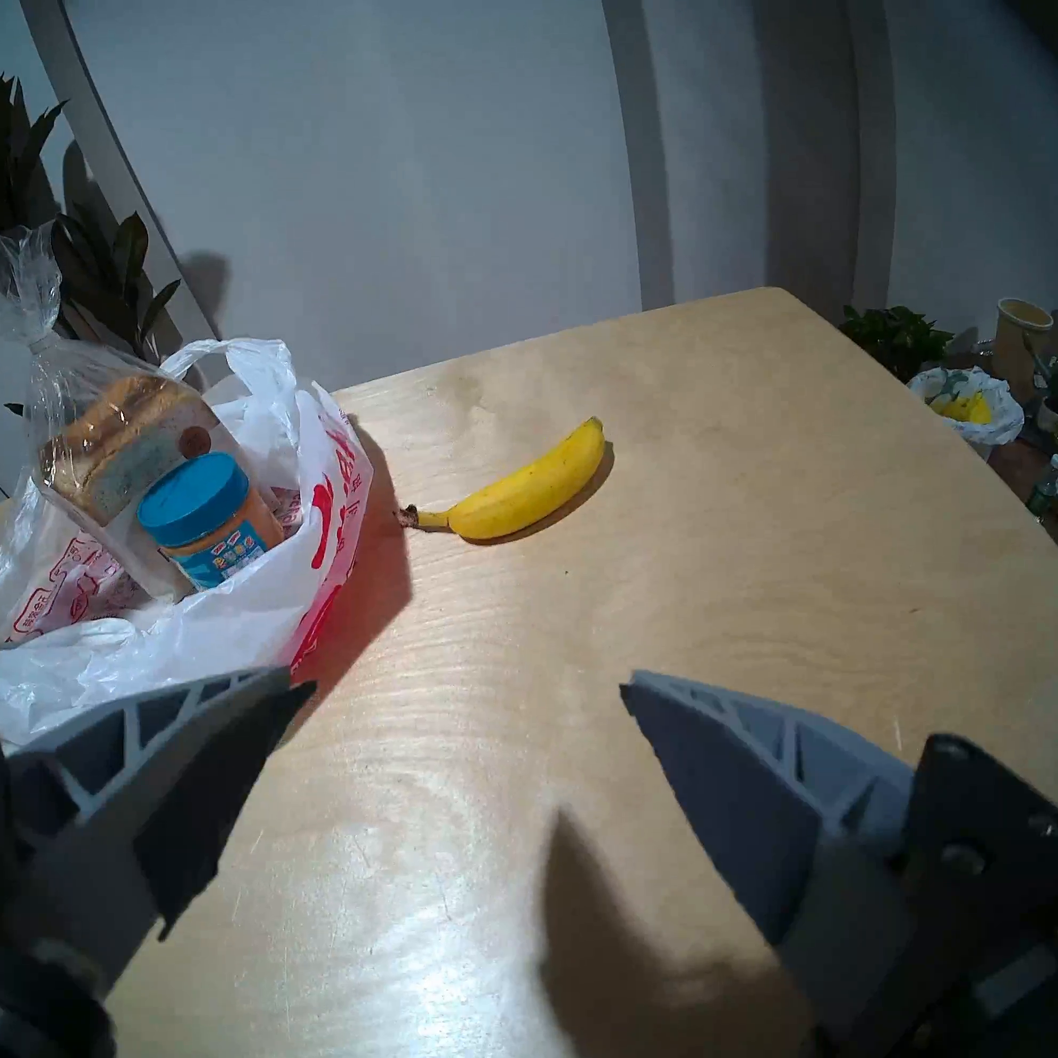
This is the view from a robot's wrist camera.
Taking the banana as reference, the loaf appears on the left side in the photo.
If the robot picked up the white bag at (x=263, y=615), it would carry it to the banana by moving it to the right in the frame.
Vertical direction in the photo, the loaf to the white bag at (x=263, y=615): down.
